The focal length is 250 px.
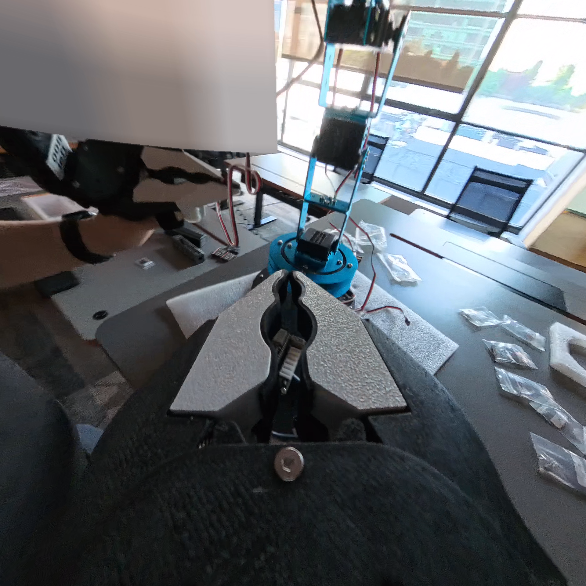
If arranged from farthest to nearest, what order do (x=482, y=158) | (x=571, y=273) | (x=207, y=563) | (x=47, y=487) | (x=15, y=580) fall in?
(x=482, y=158), (x=571, y=273), (x=47, y=487), (x=15, y=580), (x=207, y=563)

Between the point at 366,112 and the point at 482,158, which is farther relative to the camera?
the point at 482,158

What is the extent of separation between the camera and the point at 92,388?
3.962 ft

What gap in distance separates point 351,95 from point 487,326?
3916mm

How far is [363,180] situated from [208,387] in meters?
2.778

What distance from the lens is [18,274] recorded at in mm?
307

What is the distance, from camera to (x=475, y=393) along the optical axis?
0.999ft

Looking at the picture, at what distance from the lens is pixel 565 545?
0.208 metres

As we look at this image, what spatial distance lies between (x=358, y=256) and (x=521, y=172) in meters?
3.363

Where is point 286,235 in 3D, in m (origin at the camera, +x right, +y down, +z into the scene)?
(-0.010, -0.083, 0.356)

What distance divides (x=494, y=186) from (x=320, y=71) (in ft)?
9.305

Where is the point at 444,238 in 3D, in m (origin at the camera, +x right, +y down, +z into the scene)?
(0.396, -0.143, 0.643)

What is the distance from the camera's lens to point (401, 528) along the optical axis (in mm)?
42

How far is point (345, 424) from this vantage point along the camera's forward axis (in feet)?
0.198

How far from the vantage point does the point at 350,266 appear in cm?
32.1

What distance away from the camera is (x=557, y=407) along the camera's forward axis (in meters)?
0.306

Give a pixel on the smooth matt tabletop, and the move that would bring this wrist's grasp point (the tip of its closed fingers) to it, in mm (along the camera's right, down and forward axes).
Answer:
(475,285), offset (369, -2, 341)

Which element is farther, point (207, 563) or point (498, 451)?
point (498, 451)
